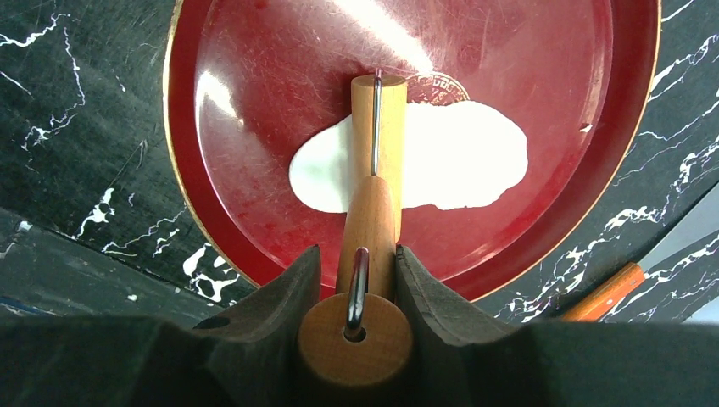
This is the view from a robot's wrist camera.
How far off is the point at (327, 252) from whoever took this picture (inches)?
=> Approximately 10.7 in.
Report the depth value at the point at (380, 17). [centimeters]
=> Approximately 20.3 cm.
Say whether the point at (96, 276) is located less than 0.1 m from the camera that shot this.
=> nope
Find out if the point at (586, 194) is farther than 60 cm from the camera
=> nope
